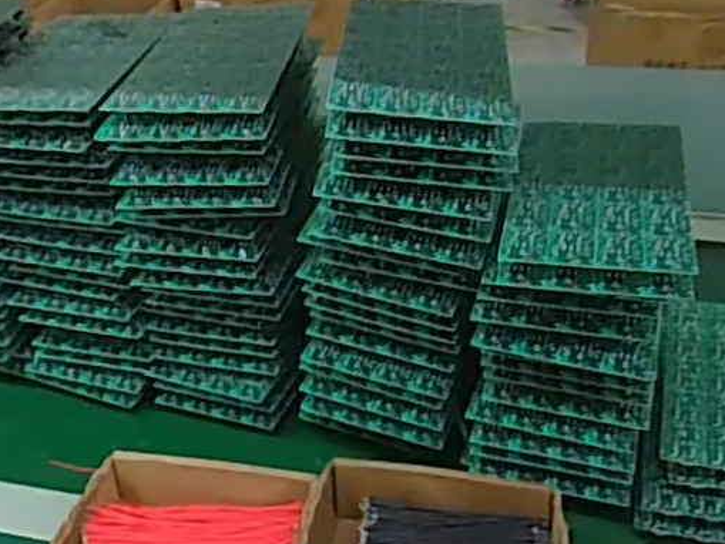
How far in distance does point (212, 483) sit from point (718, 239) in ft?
2.18

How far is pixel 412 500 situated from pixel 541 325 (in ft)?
0.47

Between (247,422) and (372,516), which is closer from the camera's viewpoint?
(372,516)

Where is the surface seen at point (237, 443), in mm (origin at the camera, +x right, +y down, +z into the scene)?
(-100, 137, 746)

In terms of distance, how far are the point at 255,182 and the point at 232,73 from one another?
3.32 inches

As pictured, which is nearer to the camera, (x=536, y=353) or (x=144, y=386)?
(x=536, y=353)

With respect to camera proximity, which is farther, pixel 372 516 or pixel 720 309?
pixel 720 309

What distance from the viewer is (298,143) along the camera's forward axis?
2.155 ft

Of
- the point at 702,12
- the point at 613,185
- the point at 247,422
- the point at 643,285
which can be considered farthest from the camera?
the point at 702,12

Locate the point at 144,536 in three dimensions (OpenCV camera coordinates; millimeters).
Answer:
(-137, 166, 586)

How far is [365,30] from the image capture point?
0.62m

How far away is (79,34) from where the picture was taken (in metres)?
0.72

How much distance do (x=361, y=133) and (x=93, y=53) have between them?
0.841 feet

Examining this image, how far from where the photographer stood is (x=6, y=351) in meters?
0.76

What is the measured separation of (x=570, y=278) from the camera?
1.766 feet

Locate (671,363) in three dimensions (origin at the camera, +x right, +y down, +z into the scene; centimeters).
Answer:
(22.7, 6.7, 69.7)

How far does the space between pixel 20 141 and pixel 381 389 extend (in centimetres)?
29.7

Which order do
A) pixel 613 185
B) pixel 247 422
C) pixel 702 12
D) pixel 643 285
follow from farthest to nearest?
pixel 702 12, pixel 247 422, pixel 613 185, pixel 643 285

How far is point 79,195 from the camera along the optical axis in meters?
0.65

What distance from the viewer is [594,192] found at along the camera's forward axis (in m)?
0.59

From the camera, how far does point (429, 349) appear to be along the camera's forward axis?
25.04 inches

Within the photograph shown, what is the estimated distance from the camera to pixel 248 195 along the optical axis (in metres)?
0.59

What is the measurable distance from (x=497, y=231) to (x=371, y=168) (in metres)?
0.09
